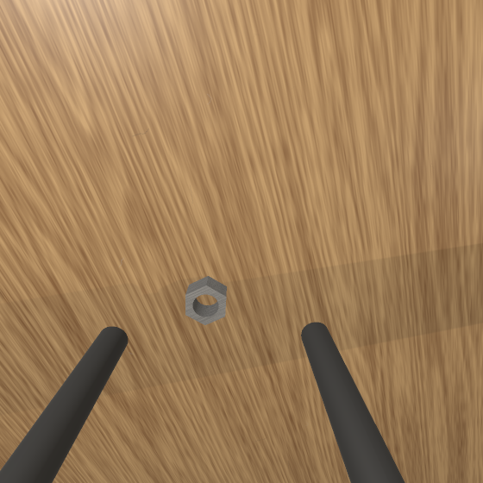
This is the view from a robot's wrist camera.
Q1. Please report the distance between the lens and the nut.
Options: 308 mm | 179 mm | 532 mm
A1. 179 mm

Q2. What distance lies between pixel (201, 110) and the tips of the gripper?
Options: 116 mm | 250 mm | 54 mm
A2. 116 mm

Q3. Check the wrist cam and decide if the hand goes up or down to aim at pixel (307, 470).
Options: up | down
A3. down

